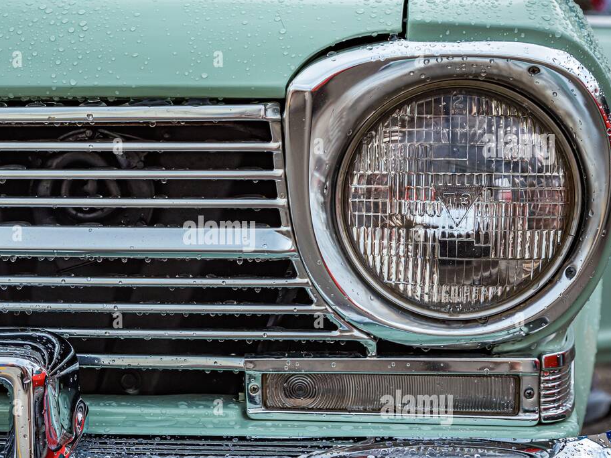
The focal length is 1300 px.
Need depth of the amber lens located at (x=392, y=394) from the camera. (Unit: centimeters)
98.5 cm.

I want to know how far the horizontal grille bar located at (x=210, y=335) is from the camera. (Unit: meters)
0.982 m.

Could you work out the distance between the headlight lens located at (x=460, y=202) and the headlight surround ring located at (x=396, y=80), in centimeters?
10.1 cm.

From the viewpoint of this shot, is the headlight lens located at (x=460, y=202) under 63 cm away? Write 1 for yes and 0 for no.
0

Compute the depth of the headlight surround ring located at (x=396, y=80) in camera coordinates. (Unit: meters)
0.921 m.

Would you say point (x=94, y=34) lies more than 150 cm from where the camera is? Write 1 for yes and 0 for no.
0

